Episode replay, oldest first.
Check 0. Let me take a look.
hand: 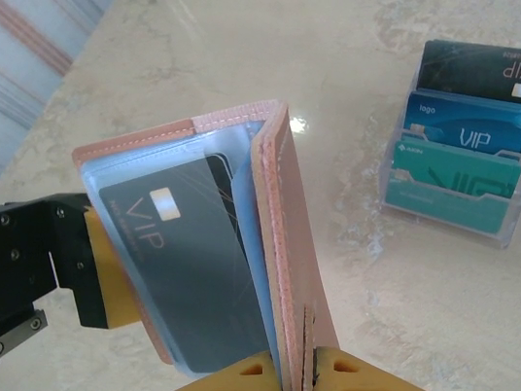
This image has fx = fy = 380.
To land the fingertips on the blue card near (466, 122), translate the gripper 5 in right, 1 in up and 9 in forward.
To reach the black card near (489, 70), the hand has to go right.
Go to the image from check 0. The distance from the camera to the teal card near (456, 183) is 11 in.
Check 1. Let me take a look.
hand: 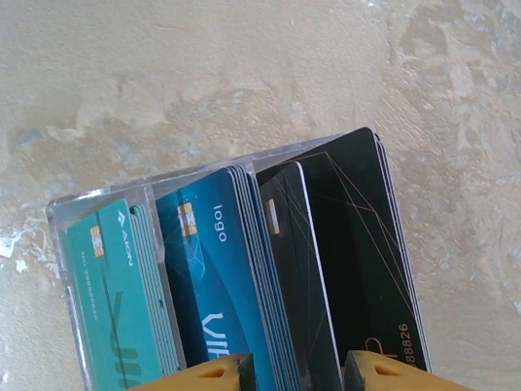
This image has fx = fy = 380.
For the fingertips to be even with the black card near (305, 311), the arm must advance 1 in.
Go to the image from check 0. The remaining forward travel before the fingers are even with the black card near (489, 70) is 9 in.
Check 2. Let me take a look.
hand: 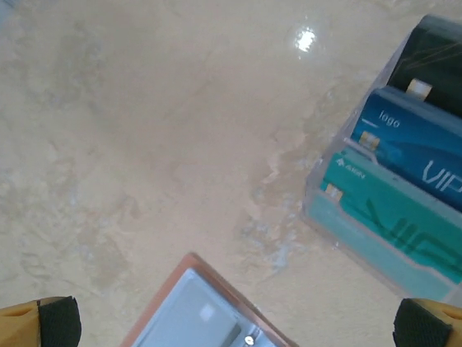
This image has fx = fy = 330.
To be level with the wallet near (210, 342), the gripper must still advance 4 in.
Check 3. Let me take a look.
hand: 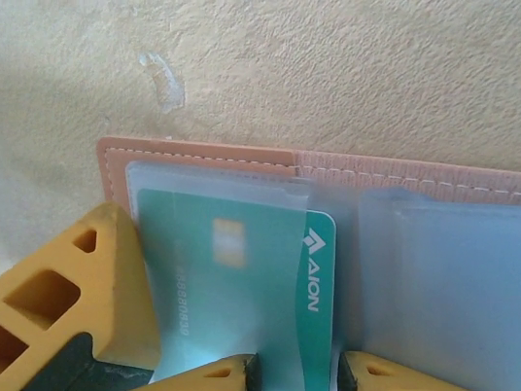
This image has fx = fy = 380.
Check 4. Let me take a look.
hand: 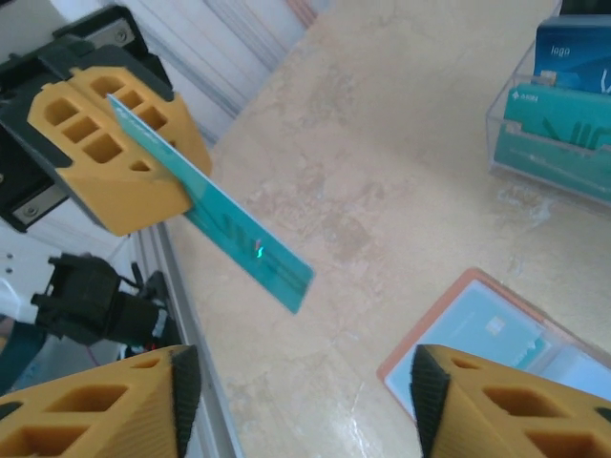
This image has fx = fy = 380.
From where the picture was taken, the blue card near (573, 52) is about 9 in away.
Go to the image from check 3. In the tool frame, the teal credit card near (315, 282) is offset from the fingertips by 0 in right, 1 in up and 0 in back.
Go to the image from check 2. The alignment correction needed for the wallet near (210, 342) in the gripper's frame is 1 in left and 5 in down.
